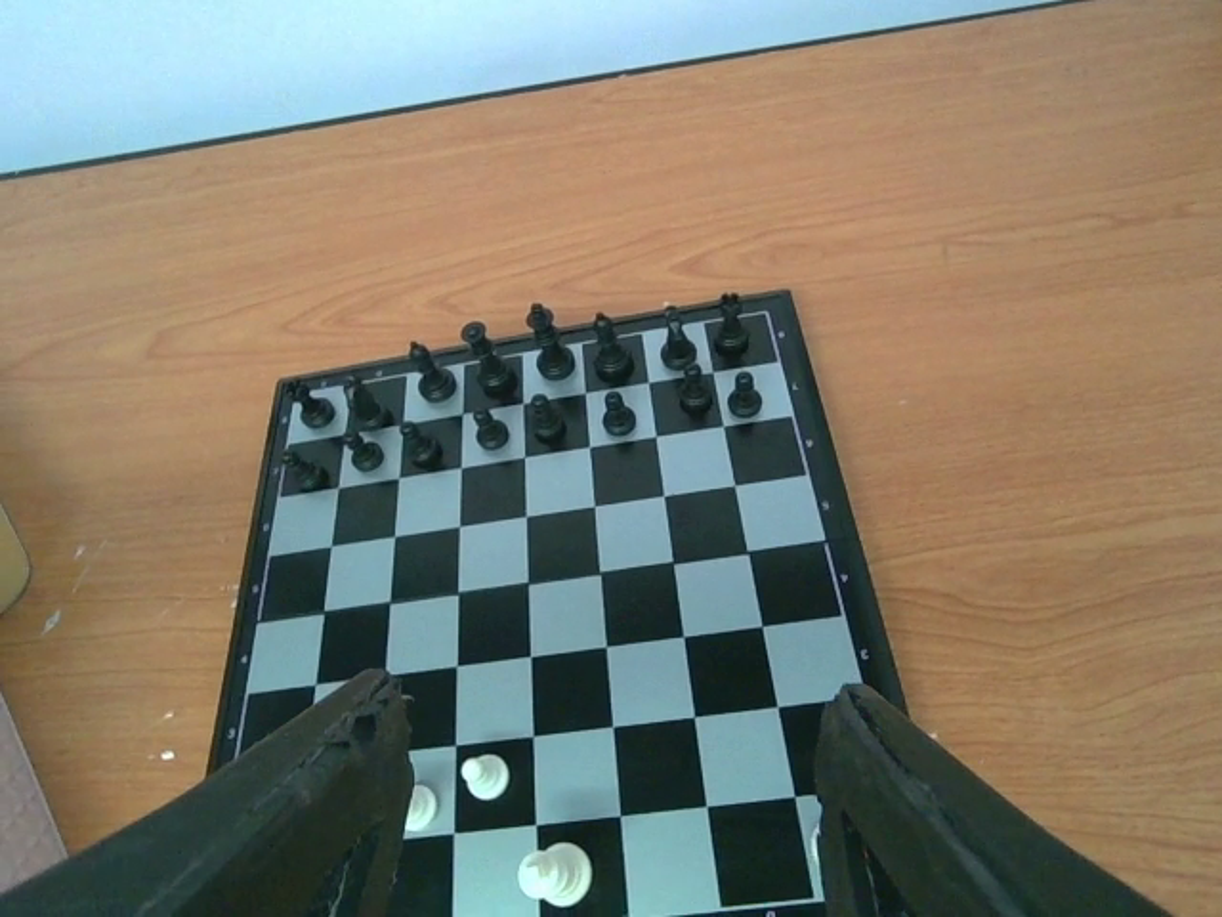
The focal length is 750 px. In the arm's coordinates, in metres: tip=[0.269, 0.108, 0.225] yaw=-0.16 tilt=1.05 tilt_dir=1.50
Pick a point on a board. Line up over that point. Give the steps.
Board: at (634, 616)
Where the gripper would land: (717, 840)
Error right in the image ≈ -0.028 m
Error up in the image ≈ 0.084 m
Image right, in the arm's axes = (cos(yaw), sin(yaw)) = (cos(-0.16), sin(-0.16)) = (0.987, -0.159)
Image up, in the arm's axes = (-sin(yaw), cos(yaw)) = (0.159, 0.987)
Move = error right × image right + error up × image up = -0.028 × (0.987, -0.159) + 0.084 × (0.159, 0.987) = (-0.014, 0.087) m
New position = tip + move = (0.269, 0.108) + (-0.014, 0.087) = (0.255, 0.195) m
Length of the move = √((-0.014)² + 0.087²) = 0.088 m
Lined up to begin with (within 0.02 m)? 0.088 ≥ 0.02, so no
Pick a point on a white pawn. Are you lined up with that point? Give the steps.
White pawn: at (558, 874)
Where the gripper would land: (717, 840)
Error right in the image ≈ -0.055 m
Error up in the image ≈ -0.011 m
Image right, in the arm's axes = (cos(yaw), sin(yaw)) = (cos(-0.16), sin(-0.16)) = (0.987, -0.159)
Image up, in the arm's axes = (-sin(yaw), cos(yaw)) = (0.159, 0.987)
Move = error right × image right + error up × image up = -0.055 × (0.987, -0.159) + (-0.011) × (0.159, 0.987) = (-0.056, -0.002) m
New position = tip + move = (0.269, 0.108) + (-0.056, -0.002) = (0.213, 0.106) m
Length of the move = √((-0.056)² + (-0.002)²) = 0.056 m
Lined up (within 0.02 m)? 0.056 ≥ 0.02, so no
